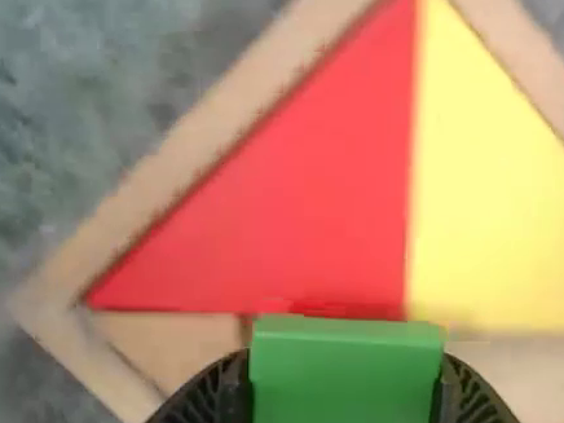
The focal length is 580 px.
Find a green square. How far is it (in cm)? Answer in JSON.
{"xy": [339, 410], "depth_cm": 11.0}
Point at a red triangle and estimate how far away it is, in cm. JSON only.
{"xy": [295, 216], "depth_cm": 12.5}
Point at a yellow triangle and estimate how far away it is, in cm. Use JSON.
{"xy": [514, 216], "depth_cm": 12.7}
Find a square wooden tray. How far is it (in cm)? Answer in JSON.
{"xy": [192, 139], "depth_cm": 12.3}
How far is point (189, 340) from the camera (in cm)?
13.0
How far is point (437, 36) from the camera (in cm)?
11.9
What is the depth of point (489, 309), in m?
0.131
